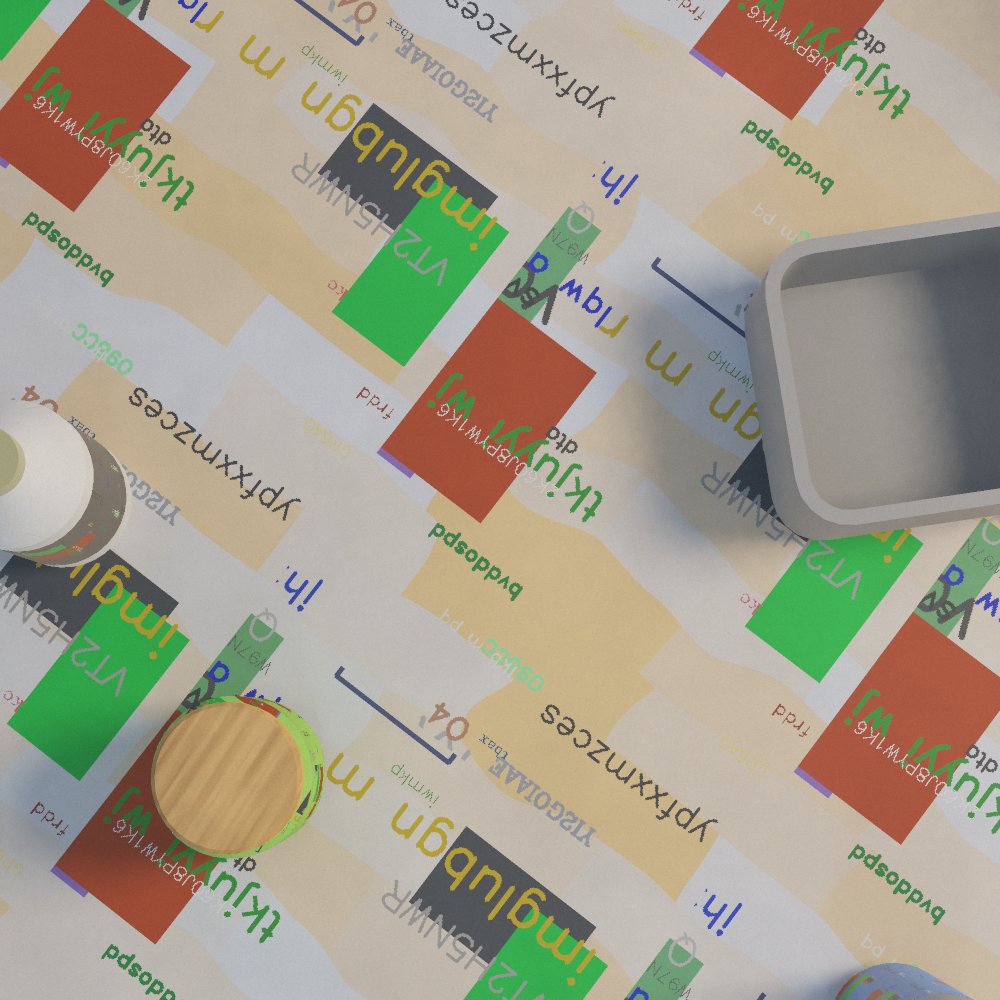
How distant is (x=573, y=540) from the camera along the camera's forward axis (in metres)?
1.039

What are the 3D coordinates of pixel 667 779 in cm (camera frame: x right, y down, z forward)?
(8.5, 14.1, 102.6)

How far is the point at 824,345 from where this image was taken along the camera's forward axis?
1047 millimetres

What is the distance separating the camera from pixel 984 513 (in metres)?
1.012

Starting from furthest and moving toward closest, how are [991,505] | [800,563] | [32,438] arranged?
[800,563], [991,505], [32,438]

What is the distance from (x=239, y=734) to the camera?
0.928 meters

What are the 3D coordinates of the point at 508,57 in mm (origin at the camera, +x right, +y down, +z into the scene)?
(4, -232, 1066)

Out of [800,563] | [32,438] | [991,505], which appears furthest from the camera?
[800,563]

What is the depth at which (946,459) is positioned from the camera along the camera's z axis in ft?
3.414

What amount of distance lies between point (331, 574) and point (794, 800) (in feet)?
0.857

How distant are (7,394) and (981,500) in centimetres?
49.2

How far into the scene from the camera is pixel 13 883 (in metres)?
1.019

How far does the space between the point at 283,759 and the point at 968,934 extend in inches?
14.18

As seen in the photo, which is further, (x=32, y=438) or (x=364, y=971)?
(x=364, y=971)

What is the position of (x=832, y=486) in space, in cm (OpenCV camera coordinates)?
(17.0, -0.7, 103.9)

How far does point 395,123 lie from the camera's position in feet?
3.484

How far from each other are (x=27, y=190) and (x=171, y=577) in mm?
217

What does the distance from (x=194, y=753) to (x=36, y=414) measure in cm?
17.0

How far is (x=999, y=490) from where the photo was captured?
959 millimetres

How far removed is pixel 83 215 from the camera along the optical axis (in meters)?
1.056

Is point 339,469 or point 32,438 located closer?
point 32,438

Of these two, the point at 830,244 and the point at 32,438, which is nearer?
the point at 32,438

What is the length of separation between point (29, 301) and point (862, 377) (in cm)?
43.2
